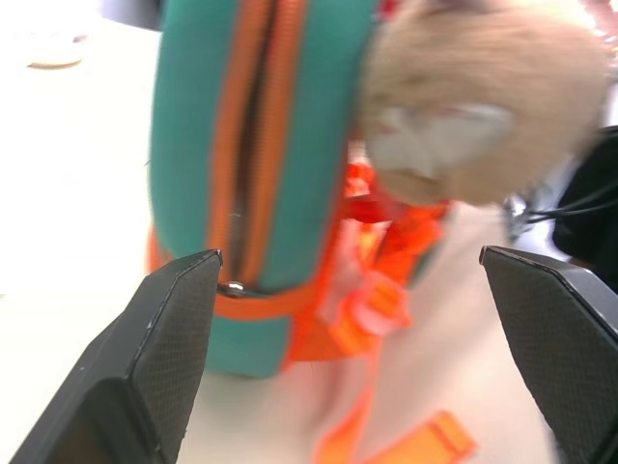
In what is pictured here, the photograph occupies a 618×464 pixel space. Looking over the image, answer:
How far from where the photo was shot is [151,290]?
0.071 m

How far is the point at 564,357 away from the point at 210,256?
0.079 metres

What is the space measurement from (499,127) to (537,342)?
0.199ft

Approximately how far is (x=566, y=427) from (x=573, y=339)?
0.017 meters

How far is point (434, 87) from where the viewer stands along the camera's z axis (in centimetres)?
11.1

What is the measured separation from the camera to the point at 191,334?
0.079 m

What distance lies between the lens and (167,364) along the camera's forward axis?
0.066 meters

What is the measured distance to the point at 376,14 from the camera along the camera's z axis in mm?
112

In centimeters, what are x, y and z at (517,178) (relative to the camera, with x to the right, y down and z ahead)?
(6.8, -1.8, 12.3)

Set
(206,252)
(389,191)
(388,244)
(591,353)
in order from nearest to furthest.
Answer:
(591,353) → (206,252) → (389,191) → (388,244)

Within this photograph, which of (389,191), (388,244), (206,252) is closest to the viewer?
(206,252)

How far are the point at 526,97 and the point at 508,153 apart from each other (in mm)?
17

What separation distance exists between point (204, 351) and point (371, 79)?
0.090 m

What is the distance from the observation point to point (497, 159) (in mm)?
118

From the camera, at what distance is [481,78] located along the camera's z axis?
4.08 inches

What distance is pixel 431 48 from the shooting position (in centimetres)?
10.9

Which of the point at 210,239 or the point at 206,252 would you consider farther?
the point at 210,239

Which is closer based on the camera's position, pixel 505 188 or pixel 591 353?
pixel 591 353

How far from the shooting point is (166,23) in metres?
0.108

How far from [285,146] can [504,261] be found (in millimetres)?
71

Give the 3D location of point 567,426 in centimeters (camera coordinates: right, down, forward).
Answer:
(4.7, 3.5, 6.8)

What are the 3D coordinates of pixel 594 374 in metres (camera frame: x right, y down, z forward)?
(0.047, 0.023, 0.062)

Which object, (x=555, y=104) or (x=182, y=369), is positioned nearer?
(x=182, y=369)
